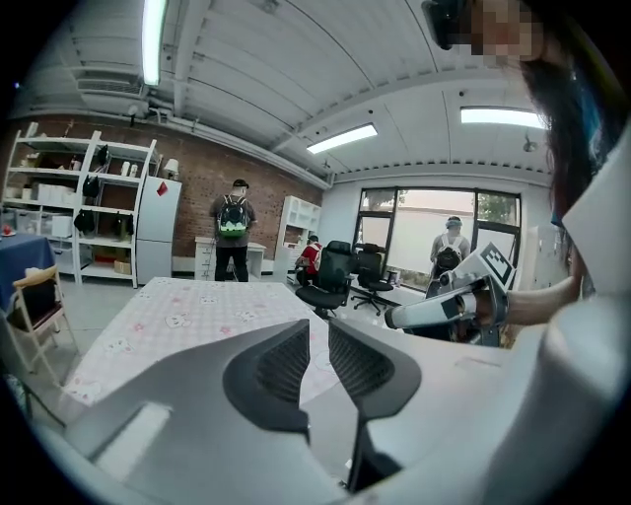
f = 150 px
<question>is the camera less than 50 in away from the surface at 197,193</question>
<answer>nope</answer>
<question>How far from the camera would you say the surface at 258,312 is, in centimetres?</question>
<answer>53.5 cm.</answer>
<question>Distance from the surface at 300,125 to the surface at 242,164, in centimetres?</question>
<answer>Around 128.5 cm.</answer>
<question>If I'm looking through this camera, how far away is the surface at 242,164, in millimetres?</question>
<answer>Estimated at 2399 mm.</answer>
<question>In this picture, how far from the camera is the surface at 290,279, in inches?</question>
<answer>112.2 in or so.</answer>
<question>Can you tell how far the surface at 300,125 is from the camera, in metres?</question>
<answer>Depth: 1.901 m.</answer>
